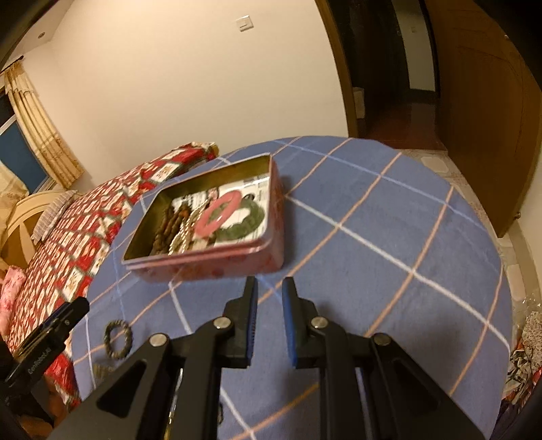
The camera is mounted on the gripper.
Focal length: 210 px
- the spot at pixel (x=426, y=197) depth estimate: 0.171 m
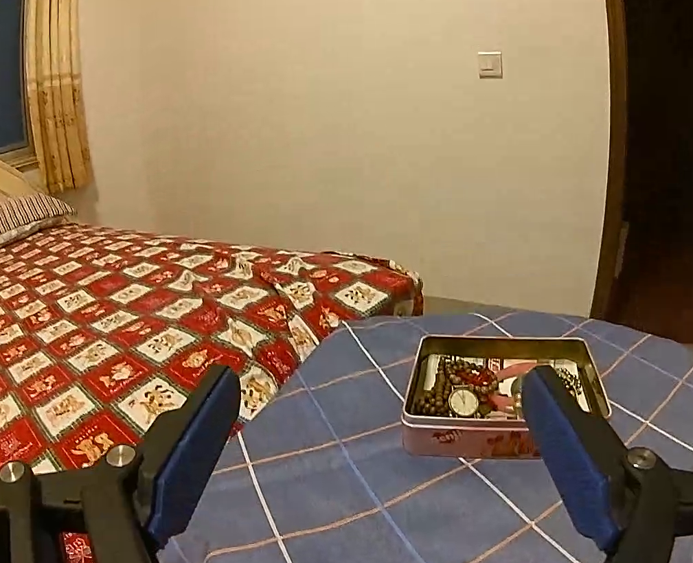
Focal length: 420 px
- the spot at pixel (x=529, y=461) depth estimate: 0.339 m
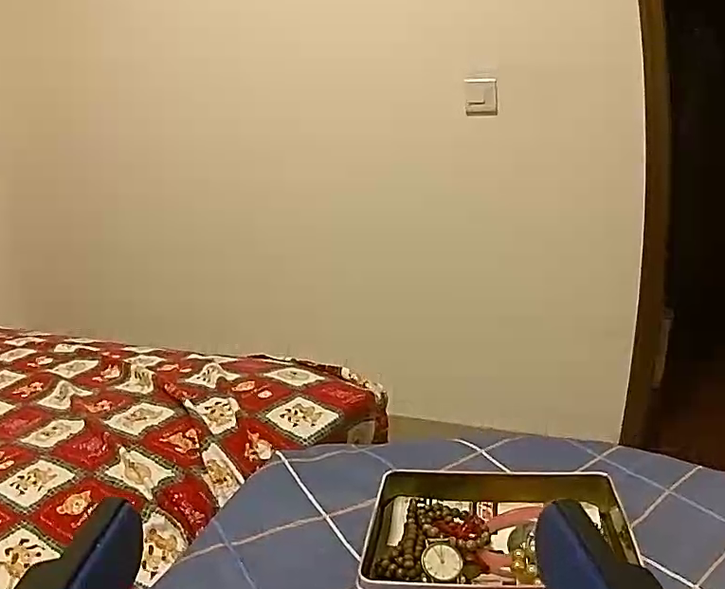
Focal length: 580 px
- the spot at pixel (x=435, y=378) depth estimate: 1.672 m
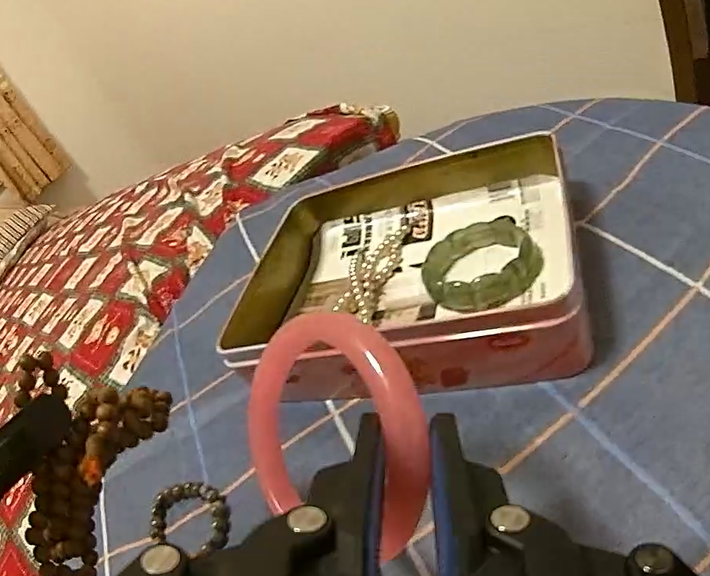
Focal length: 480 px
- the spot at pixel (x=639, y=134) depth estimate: 0.279 m
